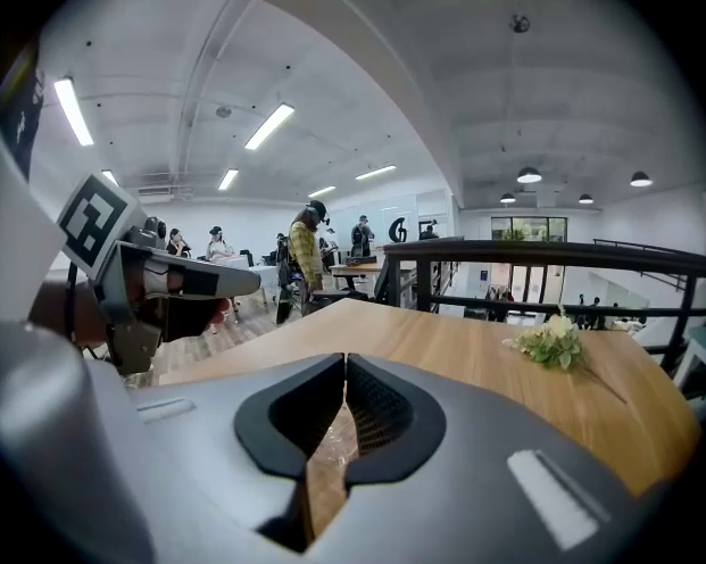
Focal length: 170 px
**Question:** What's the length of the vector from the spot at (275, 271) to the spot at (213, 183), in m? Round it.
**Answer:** approx. 4.19 m

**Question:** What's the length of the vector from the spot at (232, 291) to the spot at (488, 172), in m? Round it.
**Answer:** approx. 7.15 m

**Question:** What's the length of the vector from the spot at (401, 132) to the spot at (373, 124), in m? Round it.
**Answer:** approx. 0.82 m

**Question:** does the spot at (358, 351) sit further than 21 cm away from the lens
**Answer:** yes

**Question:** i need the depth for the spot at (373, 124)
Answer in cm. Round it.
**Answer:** approx. 306 cm

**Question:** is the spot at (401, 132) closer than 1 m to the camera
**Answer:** no

